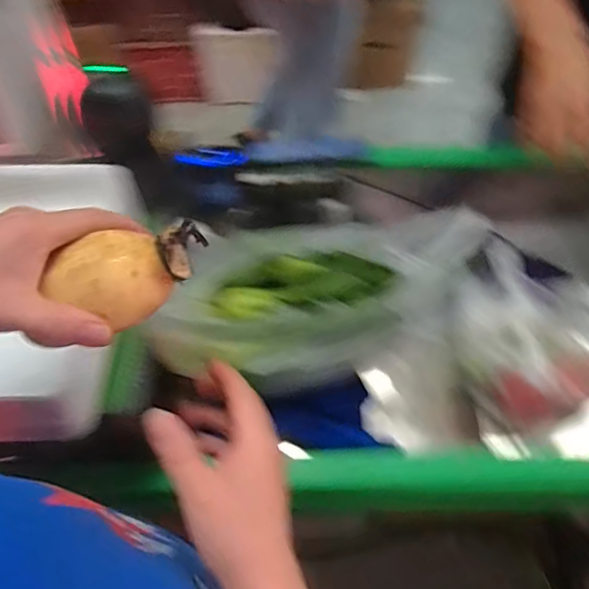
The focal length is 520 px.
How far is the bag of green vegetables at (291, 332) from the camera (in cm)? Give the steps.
Edges: (141, 326), (447, 291)
Actual span ≈ 31.7 cm
Span in the image = √((447 - 141)² + (326 - 291)²) = 308 px
Depth = focal length · actual span / span in the image = 520 · 31.7 / 308 = 53.5 cm
